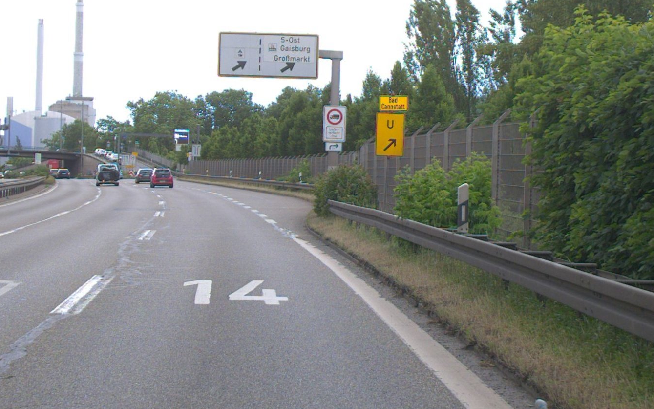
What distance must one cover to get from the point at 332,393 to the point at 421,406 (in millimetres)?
814

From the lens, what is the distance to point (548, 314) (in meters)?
14.3

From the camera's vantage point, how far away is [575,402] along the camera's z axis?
395 inches

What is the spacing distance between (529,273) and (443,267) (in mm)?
5298

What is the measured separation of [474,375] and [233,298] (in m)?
7.03

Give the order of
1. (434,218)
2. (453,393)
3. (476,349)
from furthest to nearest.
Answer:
(434,218)
(476,349)
(453,393)

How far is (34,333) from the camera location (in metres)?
15.0

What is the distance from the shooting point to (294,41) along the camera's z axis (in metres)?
74.9

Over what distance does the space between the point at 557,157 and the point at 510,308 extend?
121 inches

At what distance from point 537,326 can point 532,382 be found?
8.27ft

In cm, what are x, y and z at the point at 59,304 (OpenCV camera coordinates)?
(-292, 108, 1821)

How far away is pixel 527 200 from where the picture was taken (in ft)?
72.2

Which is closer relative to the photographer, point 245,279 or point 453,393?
point 453,393

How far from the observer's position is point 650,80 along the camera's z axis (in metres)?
13.5

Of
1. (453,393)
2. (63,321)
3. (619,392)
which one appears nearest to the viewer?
(619,392)

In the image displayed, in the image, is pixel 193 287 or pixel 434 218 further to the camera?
pixel 434 218

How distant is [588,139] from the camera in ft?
53.5

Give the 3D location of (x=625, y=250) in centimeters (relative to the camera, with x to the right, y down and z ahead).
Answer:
(258, 40, 1457)

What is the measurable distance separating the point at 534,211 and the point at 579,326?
8397mm

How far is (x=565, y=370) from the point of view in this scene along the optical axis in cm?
1127

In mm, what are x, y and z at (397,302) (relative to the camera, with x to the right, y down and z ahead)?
(785, 1081, 18626)

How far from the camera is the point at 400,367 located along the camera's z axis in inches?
501

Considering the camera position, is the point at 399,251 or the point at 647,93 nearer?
the point at 647,93
